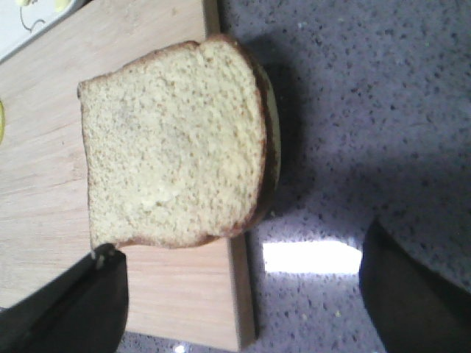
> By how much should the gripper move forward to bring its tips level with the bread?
10 cm
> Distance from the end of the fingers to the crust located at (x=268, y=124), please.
8 cm
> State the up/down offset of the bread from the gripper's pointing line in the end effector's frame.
Up by 2 cm
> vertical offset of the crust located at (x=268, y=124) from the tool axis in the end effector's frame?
Up by 3 cm
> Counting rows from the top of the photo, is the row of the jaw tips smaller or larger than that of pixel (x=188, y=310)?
Smaller
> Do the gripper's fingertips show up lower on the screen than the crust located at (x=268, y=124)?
Yes
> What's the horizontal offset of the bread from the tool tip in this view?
Left by 3 cm
